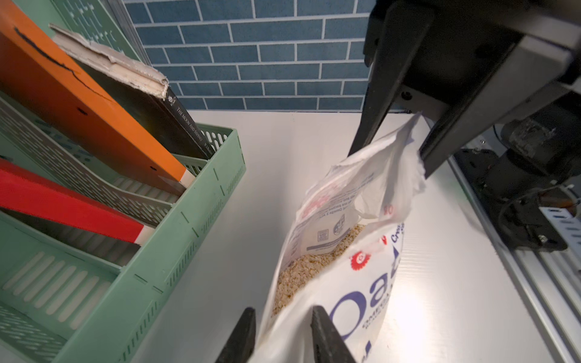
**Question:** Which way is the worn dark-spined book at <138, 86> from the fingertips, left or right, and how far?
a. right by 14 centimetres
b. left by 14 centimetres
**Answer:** b. left by 14 centimetres

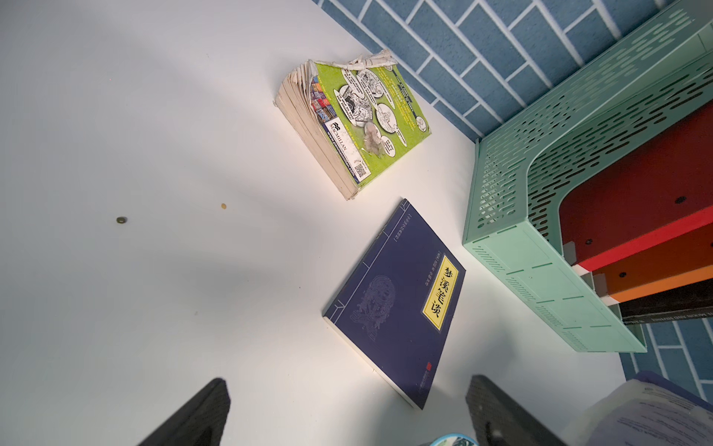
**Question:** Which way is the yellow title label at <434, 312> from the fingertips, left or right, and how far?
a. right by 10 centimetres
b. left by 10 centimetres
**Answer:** a. right by 10 centimetres

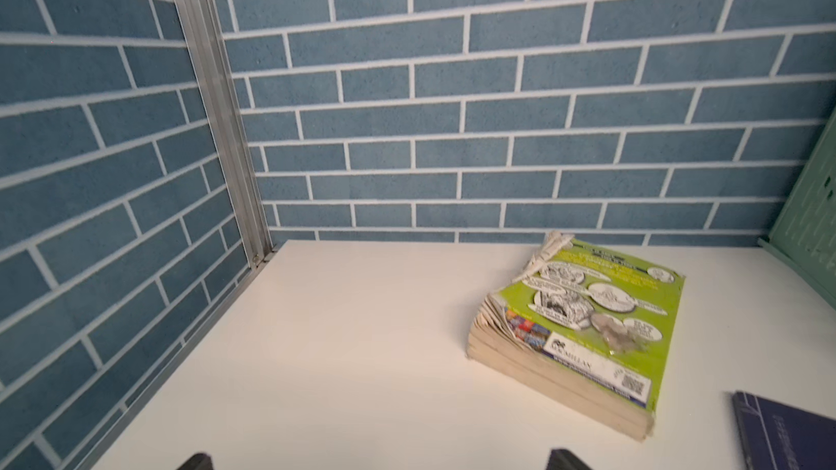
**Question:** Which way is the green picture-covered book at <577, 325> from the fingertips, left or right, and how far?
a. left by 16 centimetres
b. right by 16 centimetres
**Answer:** b. right by 16 centimetres

